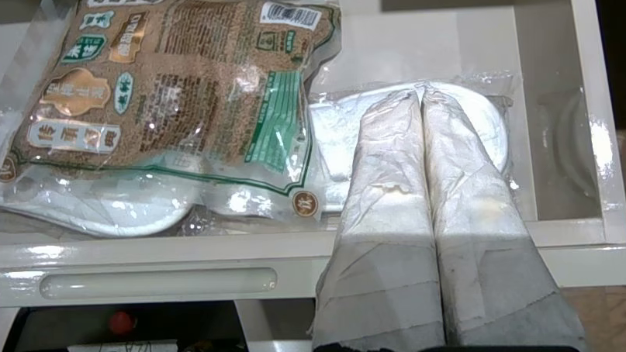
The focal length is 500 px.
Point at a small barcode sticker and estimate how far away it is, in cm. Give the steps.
Position in the image: (302, 17)
Edges: (262, 12), (318, 19)
Size in the image = sqrt((318 - 262)**2 + (19 - 12)**2) = 56 px
Real size ~ 5.4 cm
Depth = focal length * real size / size in the image = 500 * 5.4 / 56 = 48.2 cm
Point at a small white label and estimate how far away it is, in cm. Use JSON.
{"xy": [103, 0], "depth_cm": 48.5}
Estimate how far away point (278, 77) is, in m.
0.45
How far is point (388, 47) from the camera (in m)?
0.50
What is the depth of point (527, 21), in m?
0.45
